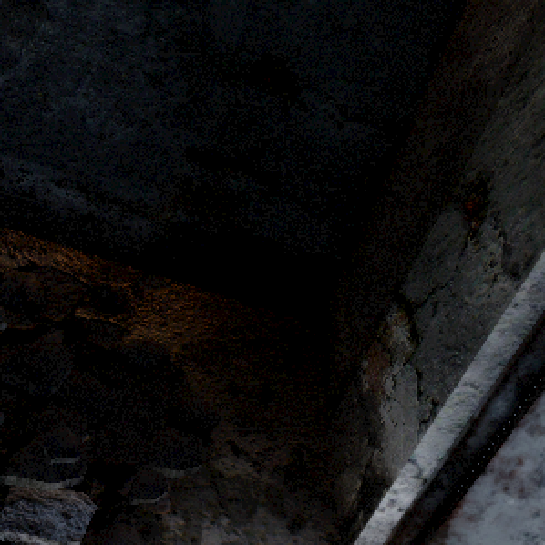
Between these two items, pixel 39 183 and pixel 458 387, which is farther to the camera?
pixel 39 183

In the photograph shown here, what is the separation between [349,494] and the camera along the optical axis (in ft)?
7.60

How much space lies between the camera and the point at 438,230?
2.37m

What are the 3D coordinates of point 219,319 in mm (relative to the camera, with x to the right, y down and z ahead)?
(-317, 300, 3428)

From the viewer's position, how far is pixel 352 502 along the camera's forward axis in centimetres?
226

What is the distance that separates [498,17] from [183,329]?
2.06 m

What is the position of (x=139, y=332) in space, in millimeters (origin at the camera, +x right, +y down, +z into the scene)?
(-706, 333, 3030)

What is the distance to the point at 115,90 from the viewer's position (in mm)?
3196

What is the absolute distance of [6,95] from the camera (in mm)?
3209

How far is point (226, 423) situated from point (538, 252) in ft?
5.11

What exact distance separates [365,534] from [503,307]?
100 cm

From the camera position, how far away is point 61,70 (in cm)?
316

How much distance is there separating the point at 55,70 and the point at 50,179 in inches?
23.5

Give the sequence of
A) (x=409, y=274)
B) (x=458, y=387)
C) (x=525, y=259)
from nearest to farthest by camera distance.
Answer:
(x=525, y=259) < (x=458, y=387) < (x=409, y=274)

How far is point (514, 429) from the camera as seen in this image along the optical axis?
5.83 feet

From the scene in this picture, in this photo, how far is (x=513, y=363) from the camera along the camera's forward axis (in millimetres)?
1734

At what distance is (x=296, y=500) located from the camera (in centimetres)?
235

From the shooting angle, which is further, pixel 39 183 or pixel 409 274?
pixel 39 183

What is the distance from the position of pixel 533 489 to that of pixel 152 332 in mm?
1959

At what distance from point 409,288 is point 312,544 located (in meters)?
1.10

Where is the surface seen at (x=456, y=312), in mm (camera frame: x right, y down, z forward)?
(611, 147, 1973)

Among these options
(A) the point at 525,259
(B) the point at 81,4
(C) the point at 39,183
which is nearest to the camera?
(A) the point at 525,259
